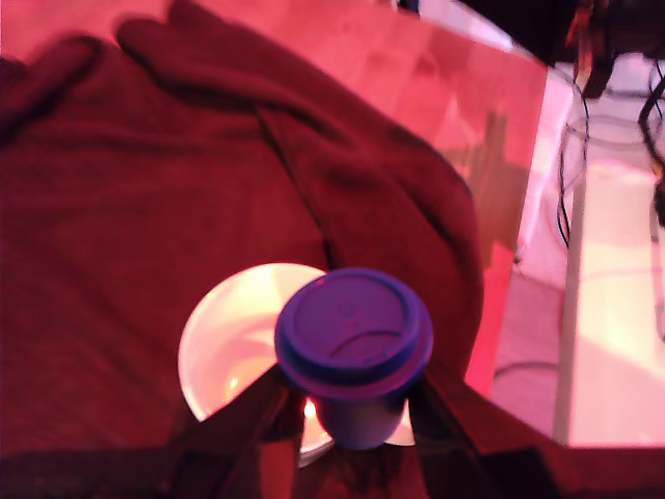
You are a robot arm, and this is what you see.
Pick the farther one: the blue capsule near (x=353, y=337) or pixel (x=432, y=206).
Pixel (x=432, y=206).
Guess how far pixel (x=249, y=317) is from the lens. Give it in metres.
0.230 meters.
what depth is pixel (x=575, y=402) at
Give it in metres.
0.285 meters.
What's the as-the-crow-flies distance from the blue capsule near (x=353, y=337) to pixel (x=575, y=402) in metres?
0.253 meters.
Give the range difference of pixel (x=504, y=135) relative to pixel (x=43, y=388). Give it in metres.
0.180 meters.
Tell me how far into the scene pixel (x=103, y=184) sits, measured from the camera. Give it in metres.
0.317 meters.
